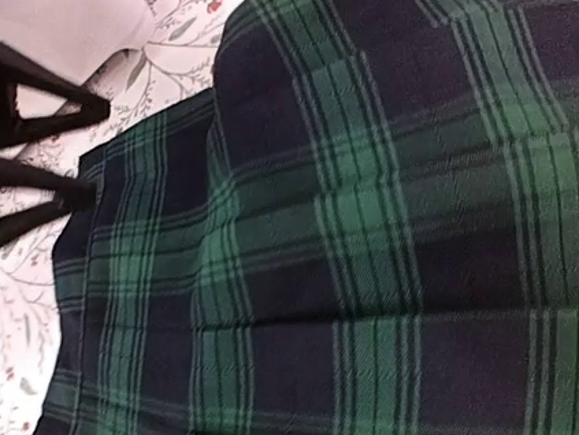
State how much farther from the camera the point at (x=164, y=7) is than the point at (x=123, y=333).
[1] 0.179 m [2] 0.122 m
[2]
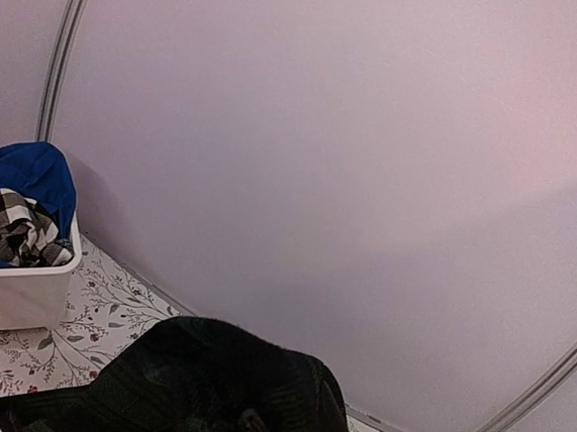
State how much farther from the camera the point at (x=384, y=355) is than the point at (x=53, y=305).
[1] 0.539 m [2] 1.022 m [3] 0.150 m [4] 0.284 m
[3]
